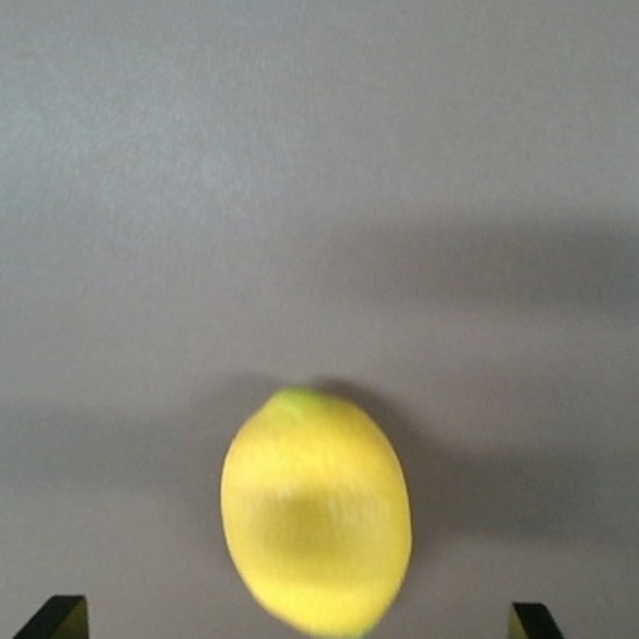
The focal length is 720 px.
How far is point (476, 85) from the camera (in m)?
0.24
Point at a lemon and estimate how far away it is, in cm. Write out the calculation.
Position in the image: (312, 479)
Edge pixels: (315, 391), (315, 636)
Apparent span = 636 - 391 = 245 px
Real span ≈ 8.3 cm
Distance from the camera = focal length * real span / apparent span = 720 * 8.3 / 245 = 24.4 cm
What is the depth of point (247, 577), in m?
0.24
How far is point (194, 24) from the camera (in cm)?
23.9
